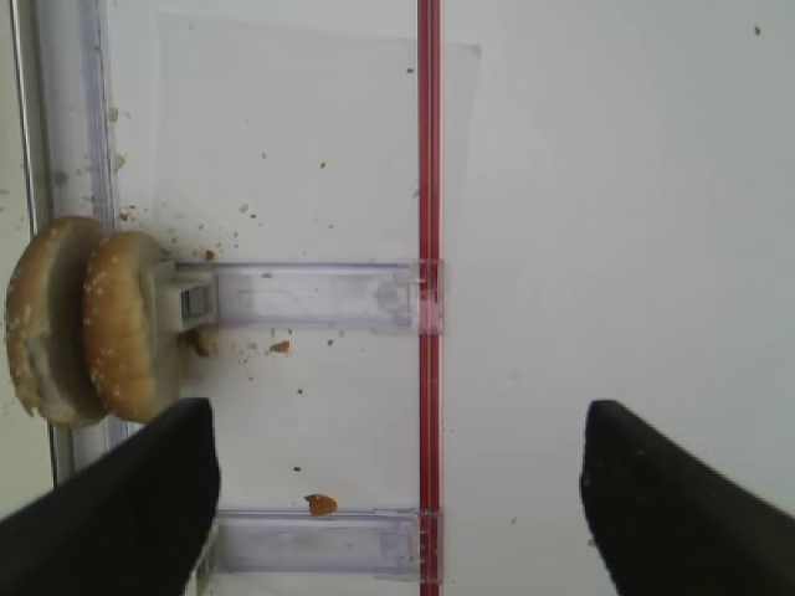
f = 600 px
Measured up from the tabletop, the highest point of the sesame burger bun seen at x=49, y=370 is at 4 inches.
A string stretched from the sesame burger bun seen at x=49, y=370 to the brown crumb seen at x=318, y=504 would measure 6 inches.
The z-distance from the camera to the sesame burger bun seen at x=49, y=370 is 9 inches.
